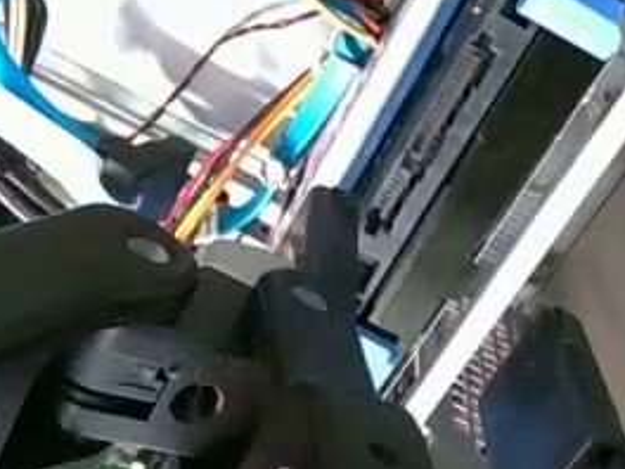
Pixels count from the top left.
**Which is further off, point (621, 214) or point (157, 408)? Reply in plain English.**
I think point (621, 214).

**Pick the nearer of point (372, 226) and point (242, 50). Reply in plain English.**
It looks like point (372, 226) is nearer.

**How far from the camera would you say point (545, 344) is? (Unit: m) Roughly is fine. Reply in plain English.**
Depth: 0.15 metres.

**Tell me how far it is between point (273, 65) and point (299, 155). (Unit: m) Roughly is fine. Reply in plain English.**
I get 0.08 metres.

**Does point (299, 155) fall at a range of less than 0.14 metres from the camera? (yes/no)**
No.

